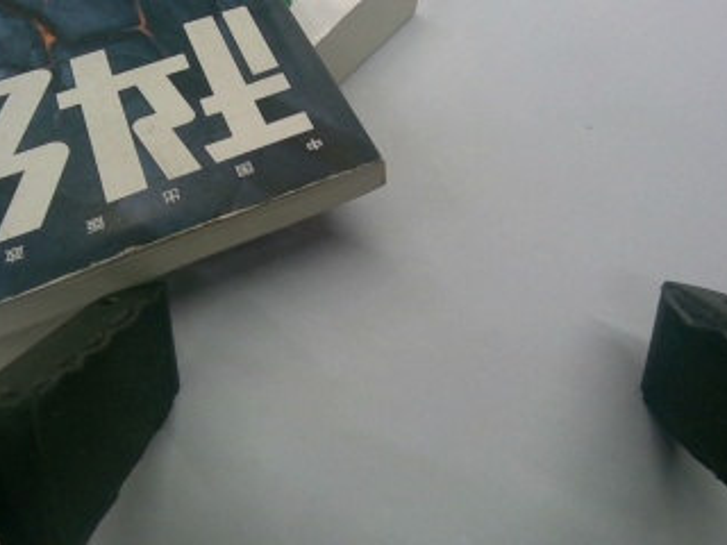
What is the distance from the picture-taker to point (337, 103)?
0.09 meters

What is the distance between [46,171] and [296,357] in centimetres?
5.7

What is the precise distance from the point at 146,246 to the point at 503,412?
0.232 feet

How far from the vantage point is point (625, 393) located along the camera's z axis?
9.5 centimetres

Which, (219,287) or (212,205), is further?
(219,287)

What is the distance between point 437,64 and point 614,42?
0.170ft

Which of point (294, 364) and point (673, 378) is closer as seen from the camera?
point (673, 378)

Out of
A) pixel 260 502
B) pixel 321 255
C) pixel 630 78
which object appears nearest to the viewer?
pixel 260 502

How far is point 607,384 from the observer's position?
96 mm

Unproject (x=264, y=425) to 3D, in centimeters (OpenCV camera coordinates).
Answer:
(-1.9, 2.9, 9.3)

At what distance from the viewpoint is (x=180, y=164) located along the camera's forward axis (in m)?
0.09

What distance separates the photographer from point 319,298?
0.345 feet

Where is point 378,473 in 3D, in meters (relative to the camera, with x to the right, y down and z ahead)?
(0.003, 0.036, 0.089)

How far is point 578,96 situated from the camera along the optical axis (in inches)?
5.13

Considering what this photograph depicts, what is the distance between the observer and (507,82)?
0.436ft

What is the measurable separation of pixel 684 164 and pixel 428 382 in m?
0.09

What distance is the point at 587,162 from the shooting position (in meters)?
0.12

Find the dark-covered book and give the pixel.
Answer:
(89, 146)
